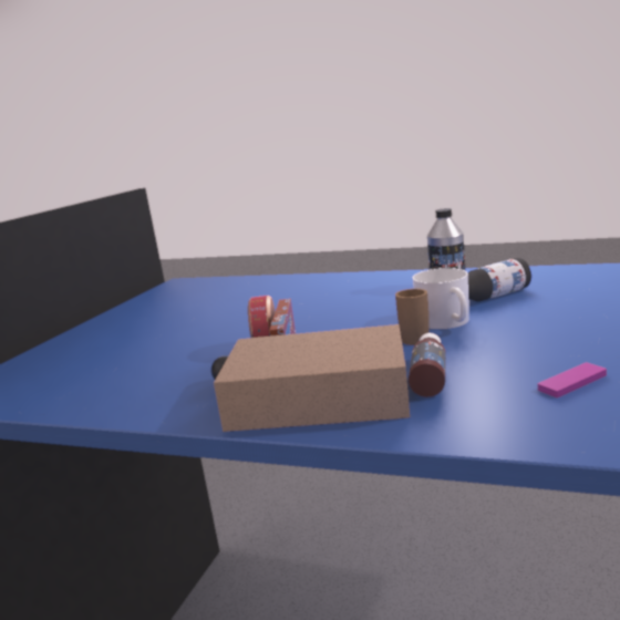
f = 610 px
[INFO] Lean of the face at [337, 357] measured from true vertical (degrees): 90°
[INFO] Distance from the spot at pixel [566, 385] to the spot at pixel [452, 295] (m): 0.274 metres
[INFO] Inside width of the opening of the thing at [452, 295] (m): 0.084 metres
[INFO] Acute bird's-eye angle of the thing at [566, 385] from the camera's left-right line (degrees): 29°
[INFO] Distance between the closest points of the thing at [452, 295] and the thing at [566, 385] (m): 0.200 metres
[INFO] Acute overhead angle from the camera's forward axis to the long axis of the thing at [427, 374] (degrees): 15°
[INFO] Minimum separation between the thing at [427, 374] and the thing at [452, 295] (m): 0.092 metres
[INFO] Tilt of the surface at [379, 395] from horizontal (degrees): 90°
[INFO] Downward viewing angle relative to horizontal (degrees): 17°
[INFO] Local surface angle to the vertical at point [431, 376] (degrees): 0°
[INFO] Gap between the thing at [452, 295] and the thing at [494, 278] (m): 0.017 metres
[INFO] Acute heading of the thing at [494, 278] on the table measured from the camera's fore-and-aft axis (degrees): 66°
